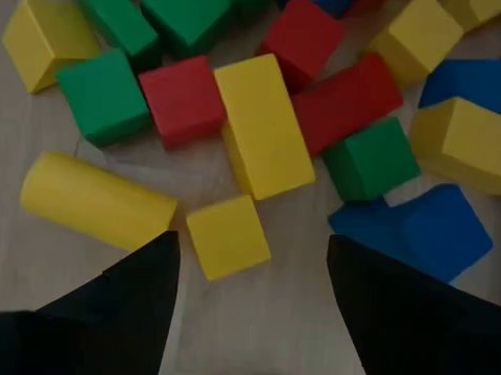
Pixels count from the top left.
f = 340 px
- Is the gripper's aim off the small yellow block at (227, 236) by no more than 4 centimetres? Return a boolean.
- true
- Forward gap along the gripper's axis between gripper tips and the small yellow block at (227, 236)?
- 3.2 centimetres.
